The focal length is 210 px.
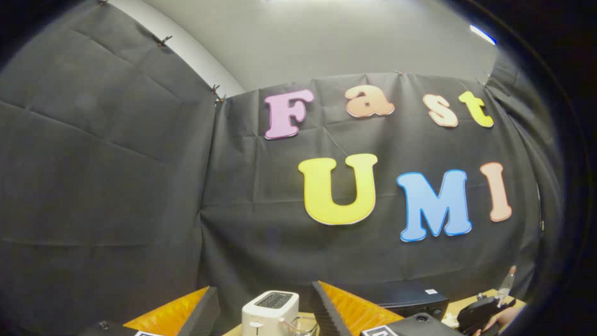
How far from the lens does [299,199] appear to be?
865 millimetres

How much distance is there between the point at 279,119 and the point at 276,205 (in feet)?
2.00

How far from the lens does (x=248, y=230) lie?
824 mm

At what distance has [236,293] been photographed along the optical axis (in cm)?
71.6

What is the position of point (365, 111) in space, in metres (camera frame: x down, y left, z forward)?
(-0.361, -0.386, 1.063)

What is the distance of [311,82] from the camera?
1334 mm

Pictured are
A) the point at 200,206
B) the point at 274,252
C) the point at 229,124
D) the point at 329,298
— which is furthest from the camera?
the point at 229,124

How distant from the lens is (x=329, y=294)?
112mm

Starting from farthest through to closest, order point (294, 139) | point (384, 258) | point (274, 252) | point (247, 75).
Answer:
point (247, 75)
point (294, 139)
point (274, 252)
point (384, 258)

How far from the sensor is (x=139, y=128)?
0.65 meters

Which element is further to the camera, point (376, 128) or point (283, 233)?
point (376, 128)

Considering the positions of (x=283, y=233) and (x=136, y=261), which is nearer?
(x=136, y=261)

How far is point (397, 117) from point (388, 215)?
0.60 m

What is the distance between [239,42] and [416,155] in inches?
109.92

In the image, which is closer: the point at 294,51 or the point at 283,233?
the point at 283,233

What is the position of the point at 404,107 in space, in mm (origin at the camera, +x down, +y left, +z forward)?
(-405, -621, 1017)

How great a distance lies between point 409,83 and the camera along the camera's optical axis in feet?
3.67

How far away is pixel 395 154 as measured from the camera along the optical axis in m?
0.89

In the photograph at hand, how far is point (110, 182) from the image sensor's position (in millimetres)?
467

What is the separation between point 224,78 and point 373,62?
2.14 metres

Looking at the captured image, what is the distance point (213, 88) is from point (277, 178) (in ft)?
3.74

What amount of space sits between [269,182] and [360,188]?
0.41 m

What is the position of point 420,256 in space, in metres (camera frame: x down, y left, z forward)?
(0.362, -0.516, 0.639)
